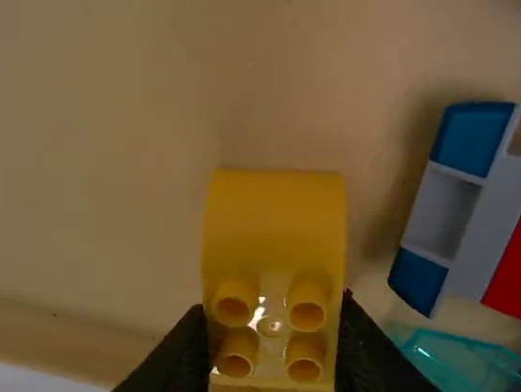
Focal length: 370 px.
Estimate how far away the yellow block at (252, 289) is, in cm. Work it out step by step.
Actual size ≈ 3.1 cm
Opposite edges: (203, 289), (342, 291)
Apparent size = sqrt((342 - 203)^2 + (291 - 289)^2) = 139 px
Depth = focal length * actual size / apparent size = 370 * 3.1 / 139 = 8.3 cm
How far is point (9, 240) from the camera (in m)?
0.111
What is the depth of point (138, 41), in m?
0.086
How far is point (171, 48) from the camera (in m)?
0.086
